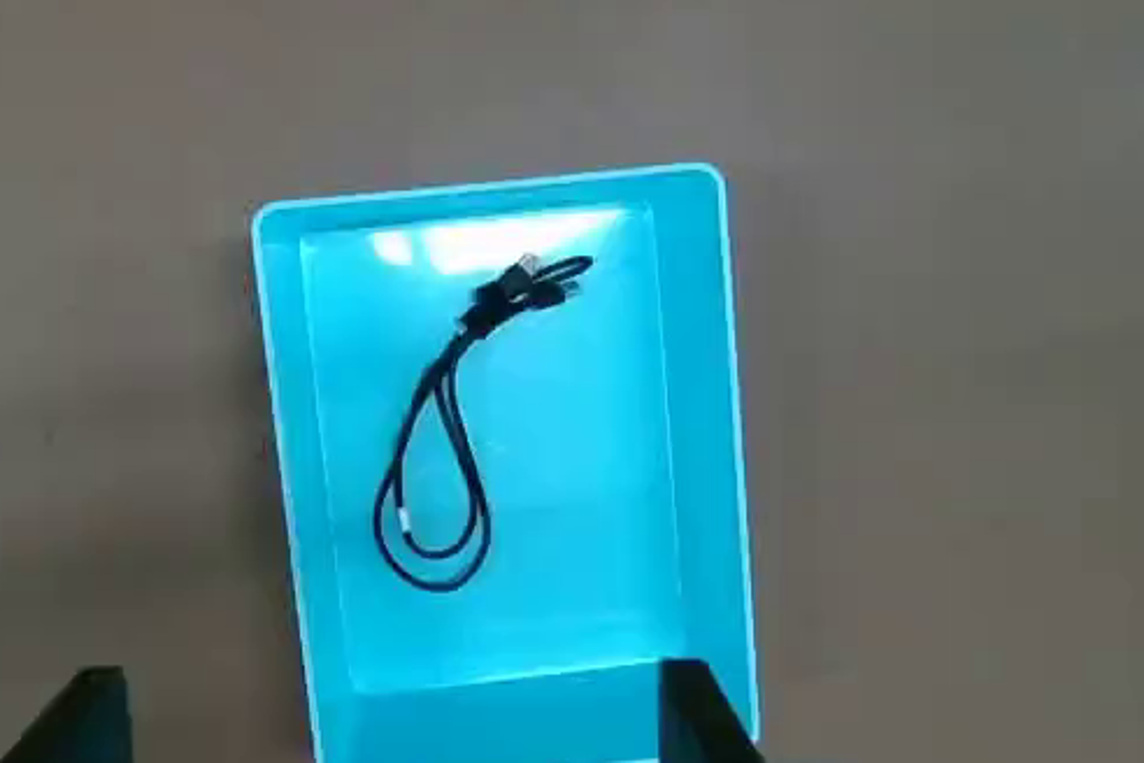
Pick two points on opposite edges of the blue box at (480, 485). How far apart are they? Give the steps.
True span ≈ 24.8 cm
Edges: (287, 504), (740, 461)
Apparent span = sqrt((740 - 287)^2 + (504 - 461)^2) = 455 px
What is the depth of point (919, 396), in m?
0.577
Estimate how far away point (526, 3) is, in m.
0.544
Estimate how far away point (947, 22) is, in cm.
55.5
